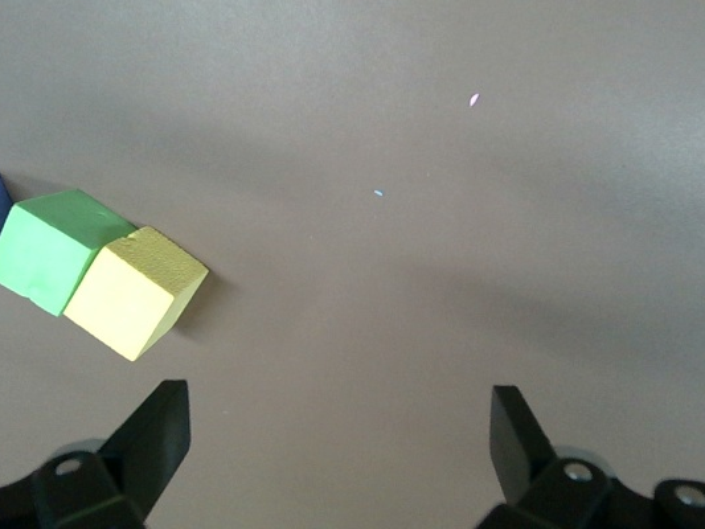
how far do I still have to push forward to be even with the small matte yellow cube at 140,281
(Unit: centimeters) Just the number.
18
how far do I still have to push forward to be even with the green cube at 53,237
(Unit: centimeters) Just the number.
18
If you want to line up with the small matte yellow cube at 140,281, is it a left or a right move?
left
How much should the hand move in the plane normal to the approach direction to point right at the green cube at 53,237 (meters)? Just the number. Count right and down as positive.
[-0.20, -0.03]
